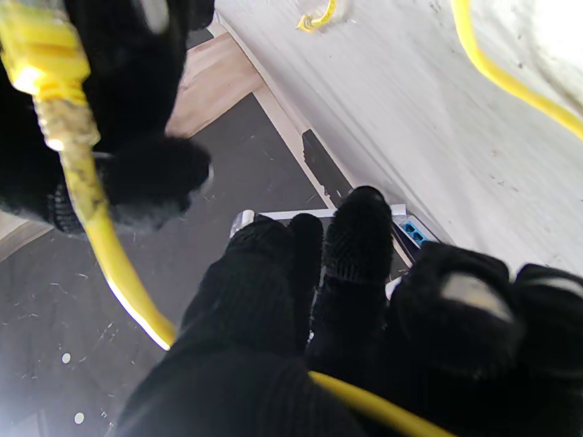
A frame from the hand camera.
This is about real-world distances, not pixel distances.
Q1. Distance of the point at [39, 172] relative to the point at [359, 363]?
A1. approx. 12.6 cm

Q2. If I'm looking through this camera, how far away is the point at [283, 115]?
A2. approx. 73.0 cm

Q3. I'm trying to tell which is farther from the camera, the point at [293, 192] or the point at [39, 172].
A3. the point at [293, 192]

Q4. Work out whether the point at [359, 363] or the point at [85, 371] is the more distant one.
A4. the point at [85, 371]

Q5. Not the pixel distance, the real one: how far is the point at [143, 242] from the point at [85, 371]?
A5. approx. 26.7 cm

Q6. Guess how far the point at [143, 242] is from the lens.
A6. approx. 72.5 cm

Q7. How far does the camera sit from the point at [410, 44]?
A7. approx. 18.7 cm

